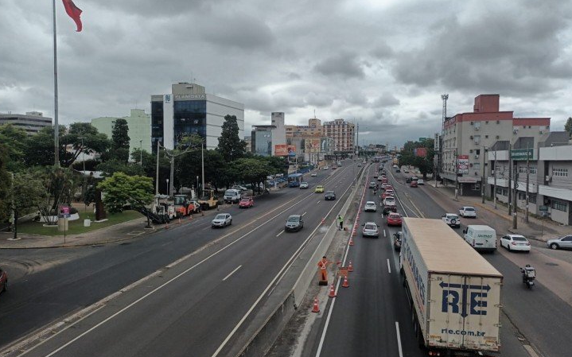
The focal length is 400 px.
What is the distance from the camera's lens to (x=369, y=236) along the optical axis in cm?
3503

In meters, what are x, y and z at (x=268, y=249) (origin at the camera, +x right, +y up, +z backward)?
(-1.35, -5.50, -31.07)

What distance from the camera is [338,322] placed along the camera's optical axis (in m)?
16.8

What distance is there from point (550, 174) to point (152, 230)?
154 ft

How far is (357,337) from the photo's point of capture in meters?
15.2

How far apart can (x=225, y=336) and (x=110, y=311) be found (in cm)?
654

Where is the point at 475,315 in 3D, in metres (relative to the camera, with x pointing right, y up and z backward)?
(5.65, -4.08, -11.82)

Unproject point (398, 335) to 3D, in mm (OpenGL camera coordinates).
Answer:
(4312, -6047, -15291)

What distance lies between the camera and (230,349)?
556 inches

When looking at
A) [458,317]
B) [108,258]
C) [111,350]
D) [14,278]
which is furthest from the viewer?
[108,258]

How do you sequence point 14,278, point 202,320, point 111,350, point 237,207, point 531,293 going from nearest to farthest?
point 111,350, point 202,320, point 531,293, point 14,278, point 237,207

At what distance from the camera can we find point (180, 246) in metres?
32.9

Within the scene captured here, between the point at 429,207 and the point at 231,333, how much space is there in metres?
48.3

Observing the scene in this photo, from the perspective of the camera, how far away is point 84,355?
46.1 feet

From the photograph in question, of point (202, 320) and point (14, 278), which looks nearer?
point (202, 320)

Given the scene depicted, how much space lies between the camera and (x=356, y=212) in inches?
2037

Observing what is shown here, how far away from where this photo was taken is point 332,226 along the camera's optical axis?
120 ft

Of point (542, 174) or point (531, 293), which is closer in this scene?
point (531, 293)

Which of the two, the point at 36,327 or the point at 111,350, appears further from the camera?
the point at 36,327

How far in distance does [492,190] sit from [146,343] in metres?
74.8

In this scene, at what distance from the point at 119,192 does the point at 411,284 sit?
30831 mm

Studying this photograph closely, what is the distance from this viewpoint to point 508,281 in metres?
22.7

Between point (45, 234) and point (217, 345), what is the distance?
31.3 m
